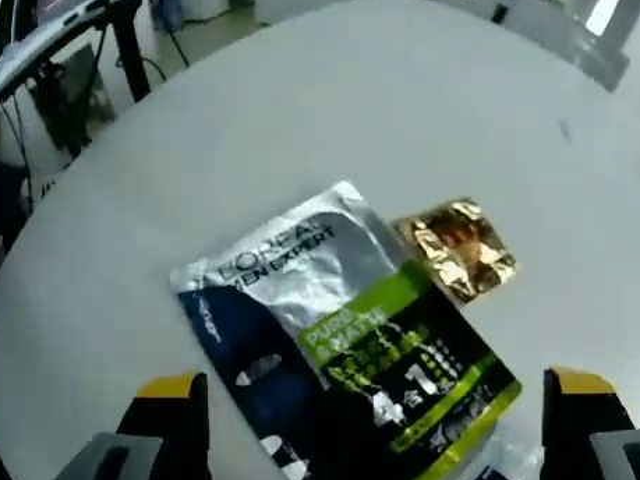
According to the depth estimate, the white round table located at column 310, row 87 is 25.1 cm from the camera.
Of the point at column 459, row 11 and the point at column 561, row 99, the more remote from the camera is the point at column 459, row 11.
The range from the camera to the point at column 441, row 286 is 14.8 cm.
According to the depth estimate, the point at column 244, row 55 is 29.6 cm from the camera.
